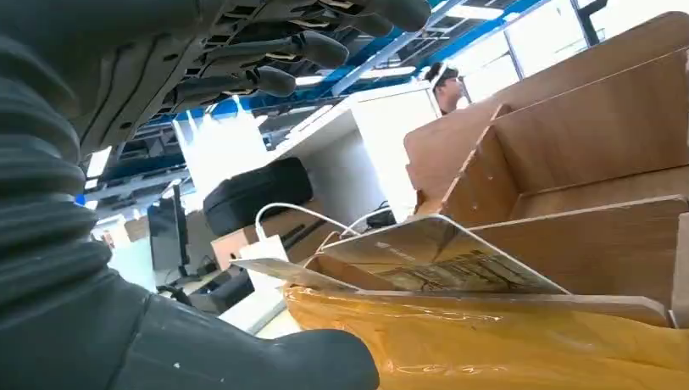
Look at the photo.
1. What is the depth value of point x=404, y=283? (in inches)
5.2 in.
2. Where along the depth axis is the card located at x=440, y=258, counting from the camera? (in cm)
10.2 cm.
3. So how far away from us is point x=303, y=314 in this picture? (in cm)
21.0 cm.
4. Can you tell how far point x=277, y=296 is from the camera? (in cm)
45.4 cm.
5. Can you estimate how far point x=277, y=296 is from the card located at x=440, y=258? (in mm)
384 mm.
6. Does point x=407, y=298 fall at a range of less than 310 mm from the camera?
Yep.
